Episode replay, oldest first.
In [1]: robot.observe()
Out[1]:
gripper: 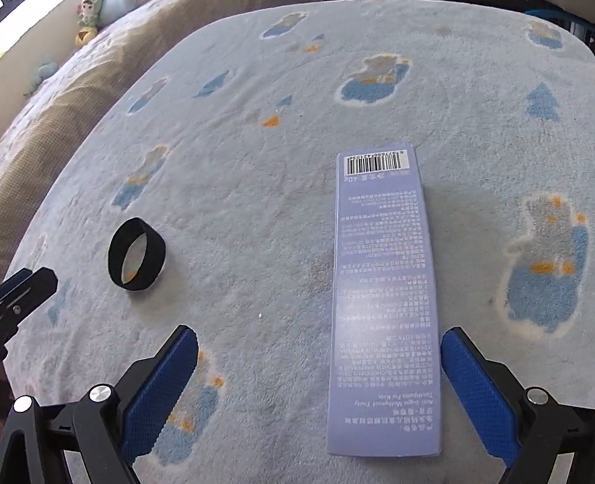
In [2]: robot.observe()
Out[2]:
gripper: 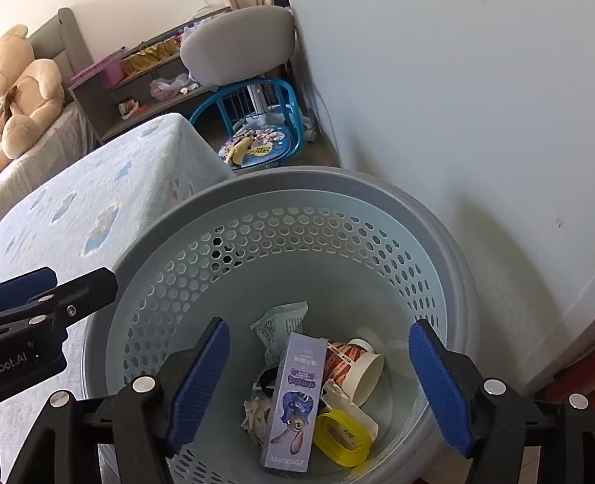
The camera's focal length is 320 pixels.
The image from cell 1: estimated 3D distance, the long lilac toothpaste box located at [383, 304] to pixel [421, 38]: 11.7 inches
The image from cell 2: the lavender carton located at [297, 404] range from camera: 11.5 inches
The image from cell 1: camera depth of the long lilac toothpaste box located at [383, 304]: 4.8 inches
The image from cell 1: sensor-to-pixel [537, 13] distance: 17.4 inches
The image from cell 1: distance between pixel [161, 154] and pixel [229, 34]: 11.1 inches
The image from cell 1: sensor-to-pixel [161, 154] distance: 11.8 inches
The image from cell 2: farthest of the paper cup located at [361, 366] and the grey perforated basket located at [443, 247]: The paper cup
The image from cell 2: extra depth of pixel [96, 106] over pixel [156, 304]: 38.2 inches
